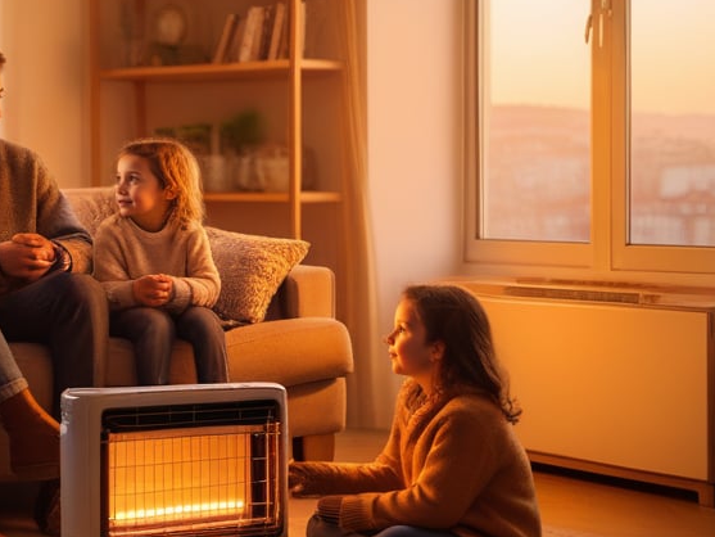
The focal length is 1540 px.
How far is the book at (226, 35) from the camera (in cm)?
511.3
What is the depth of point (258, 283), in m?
3.910
